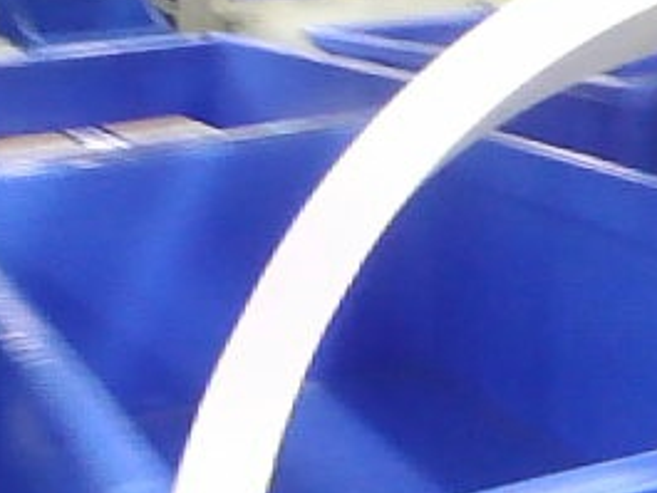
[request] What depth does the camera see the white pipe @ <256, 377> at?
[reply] 11.4 centimetres
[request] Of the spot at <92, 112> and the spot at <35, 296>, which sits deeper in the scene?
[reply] the spot at <92, 112>
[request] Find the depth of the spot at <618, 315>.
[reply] 58.3 centimetres
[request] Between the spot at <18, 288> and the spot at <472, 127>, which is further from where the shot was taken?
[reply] the spot at <18, 288>
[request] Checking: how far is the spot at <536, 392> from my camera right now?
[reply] 64.5 centimetres
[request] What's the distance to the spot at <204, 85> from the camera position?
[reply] 115.1 centimetres
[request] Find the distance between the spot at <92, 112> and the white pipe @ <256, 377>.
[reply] 102.6 centimetres
